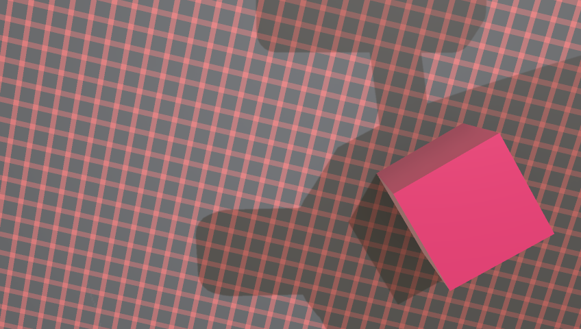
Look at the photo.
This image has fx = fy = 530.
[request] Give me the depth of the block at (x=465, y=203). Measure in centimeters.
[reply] 17.9 centimeters
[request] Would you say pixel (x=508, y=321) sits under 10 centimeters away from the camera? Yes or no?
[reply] No
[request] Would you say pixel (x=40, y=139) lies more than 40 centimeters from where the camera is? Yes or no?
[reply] No
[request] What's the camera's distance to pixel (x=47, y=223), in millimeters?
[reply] 224 millimeters
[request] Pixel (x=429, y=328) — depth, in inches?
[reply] 9.0 inches
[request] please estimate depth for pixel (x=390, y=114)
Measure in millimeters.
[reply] 214 millimeters
